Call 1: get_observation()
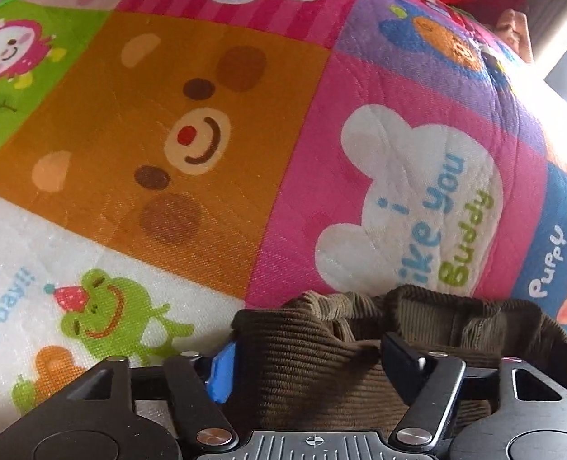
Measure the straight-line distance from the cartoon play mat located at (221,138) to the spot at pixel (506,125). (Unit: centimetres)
23.1
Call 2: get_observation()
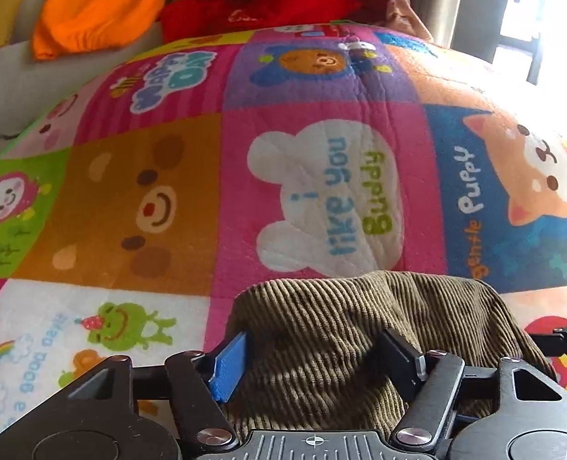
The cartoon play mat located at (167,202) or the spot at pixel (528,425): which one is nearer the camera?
spot at pixel (528,425)
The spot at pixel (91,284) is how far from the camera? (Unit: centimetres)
25.2
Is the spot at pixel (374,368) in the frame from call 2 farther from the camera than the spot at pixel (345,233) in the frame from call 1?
No.
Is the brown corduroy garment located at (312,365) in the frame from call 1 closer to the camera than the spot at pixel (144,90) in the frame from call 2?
Yes.
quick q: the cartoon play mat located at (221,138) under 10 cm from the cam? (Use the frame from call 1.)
No.
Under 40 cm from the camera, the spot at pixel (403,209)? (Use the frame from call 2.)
Yes.
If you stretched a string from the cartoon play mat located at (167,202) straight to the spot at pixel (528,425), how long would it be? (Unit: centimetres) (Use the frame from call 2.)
31.7
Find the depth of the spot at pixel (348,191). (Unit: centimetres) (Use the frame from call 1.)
22.3
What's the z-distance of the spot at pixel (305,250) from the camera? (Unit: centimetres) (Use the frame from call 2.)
28.2
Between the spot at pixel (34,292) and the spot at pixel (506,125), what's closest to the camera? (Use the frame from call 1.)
spot at pixel (34,292)
